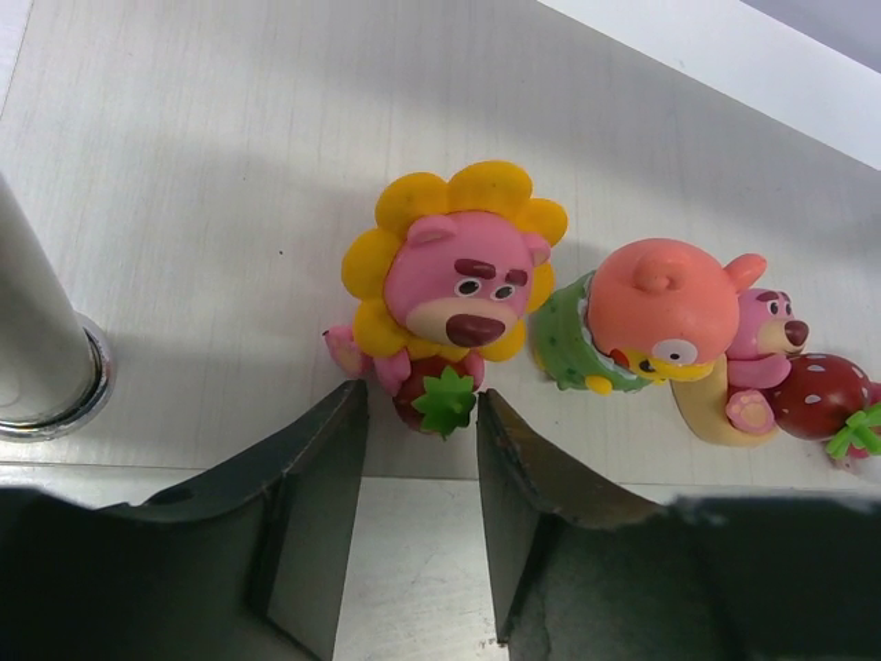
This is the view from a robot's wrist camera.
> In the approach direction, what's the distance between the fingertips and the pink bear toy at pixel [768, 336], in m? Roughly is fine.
For the fingertips to be even with the pink bear toy at pixel [768, 336], the arm must advance 0.04 m.
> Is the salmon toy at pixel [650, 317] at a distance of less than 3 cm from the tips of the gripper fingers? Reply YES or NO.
NO
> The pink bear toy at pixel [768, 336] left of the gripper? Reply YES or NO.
NO
